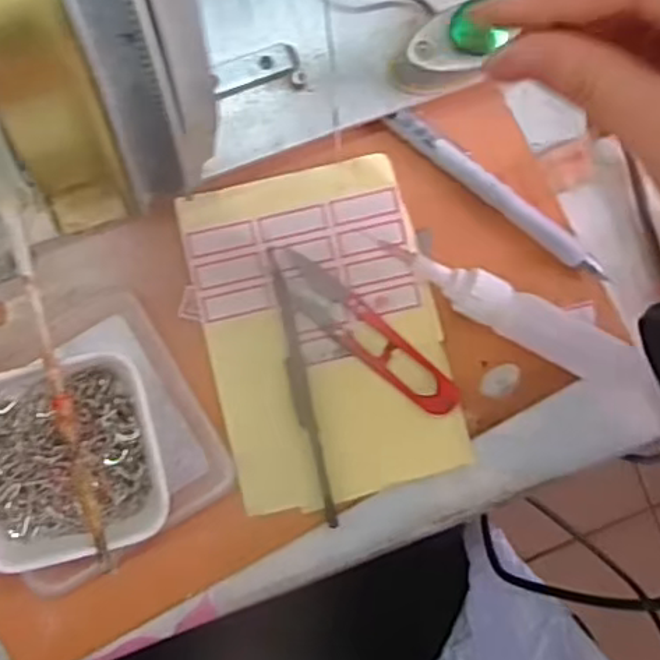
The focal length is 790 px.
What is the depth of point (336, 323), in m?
0.357
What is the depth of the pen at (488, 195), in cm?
36.7
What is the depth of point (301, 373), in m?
0.353
